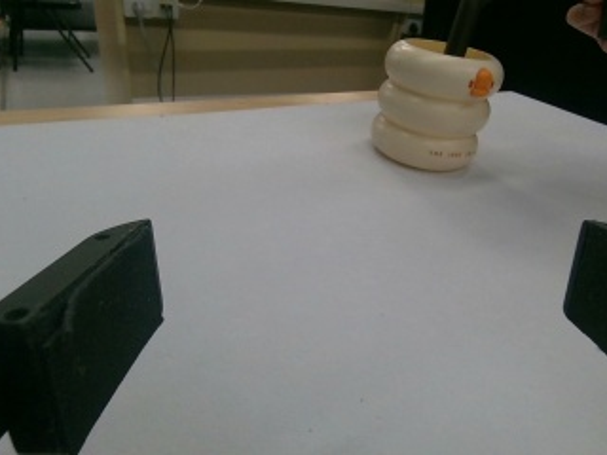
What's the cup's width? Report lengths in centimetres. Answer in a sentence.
I'd say 9.7 cm.
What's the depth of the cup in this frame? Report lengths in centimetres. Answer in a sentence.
It's 33.5 cm away.
